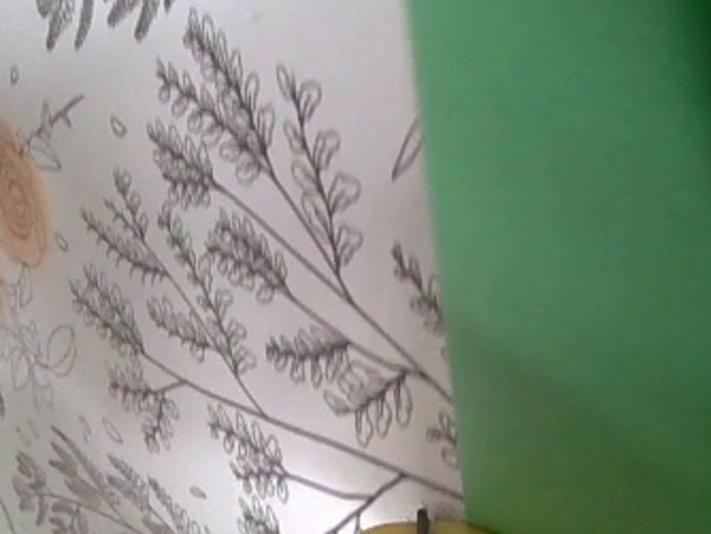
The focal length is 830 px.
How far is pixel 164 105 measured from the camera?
11.2 cm

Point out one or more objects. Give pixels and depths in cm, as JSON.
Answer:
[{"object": "green paper", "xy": [688, 160], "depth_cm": 5.8}]

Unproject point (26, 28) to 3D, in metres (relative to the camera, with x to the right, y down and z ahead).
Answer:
(-0.053, -0.039, 0.138)

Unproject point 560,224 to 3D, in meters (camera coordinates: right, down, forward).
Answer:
(0.017, -0.004, 0.068)

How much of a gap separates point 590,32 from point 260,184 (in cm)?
4.9

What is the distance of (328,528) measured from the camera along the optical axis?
0.368 ft

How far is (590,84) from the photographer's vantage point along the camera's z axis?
0.206ft

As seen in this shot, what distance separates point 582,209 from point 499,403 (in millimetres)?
23

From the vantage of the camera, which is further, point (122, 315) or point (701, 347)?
point (122, 315)

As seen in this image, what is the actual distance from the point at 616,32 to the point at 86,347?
0.409ft

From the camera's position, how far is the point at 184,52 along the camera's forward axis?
10.5 centimetres

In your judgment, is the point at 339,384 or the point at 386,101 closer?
the point at 386,101

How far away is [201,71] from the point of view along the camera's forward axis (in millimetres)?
103

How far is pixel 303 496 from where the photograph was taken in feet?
0.377

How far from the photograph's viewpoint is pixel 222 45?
98 millimetres

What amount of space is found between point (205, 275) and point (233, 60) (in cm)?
3.3

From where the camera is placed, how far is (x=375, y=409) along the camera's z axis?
0.316 ft

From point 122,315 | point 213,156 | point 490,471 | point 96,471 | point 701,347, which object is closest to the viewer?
point 701,347
